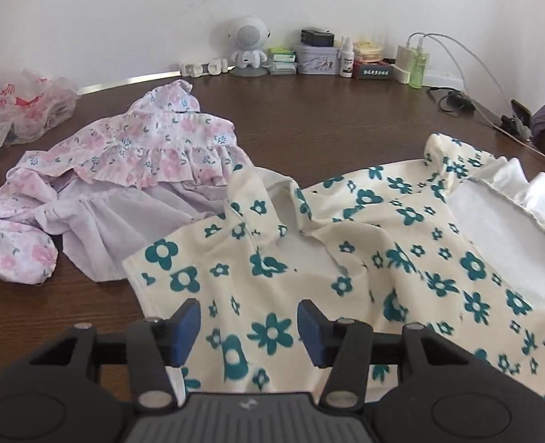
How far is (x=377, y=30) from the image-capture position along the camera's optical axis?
0.679m

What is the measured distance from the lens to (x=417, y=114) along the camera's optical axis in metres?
0.528

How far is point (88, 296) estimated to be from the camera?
22.7 cm

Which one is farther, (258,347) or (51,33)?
(51,33)

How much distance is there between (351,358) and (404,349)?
0.065ft

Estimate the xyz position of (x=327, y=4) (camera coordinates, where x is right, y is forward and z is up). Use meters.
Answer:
(0.139, 0.616, 0.510)

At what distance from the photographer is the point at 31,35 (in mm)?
467

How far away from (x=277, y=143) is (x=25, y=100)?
56.0 centimetres

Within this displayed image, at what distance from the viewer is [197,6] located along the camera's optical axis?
1.841 ft

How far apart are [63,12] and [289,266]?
707 millimetres

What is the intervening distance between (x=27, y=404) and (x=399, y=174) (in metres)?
0.390

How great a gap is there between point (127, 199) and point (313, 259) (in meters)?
0.182

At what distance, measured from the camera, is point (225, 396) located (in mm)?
59

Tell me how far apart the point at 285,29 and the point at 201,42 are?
0.195 m

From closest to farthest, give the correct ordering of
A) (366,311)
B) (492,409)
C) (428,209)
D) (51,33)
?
(492,409) < (366,311) < (428,209) < (51,33)

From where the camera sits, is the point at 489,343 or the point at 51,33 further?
the point at 51,33

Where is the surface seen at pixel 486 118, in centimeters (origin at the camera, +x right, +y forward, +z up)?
(47.7, 56.2, 22.9)

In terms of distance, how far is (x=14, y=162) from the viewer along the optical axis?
0.386 meters

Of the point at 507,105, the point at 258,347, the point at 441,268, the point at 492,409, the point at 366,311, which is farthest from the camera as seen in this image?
the point at 507,105

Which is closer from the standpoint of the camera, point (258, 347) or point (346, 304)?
point (258, 347)

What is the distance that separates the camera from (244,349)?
187 millimetres

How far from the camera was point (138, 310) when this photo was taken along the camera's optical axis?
222mm

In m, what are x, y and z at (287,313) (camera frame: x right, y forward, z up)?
(0.011, 0.216, -0.064)
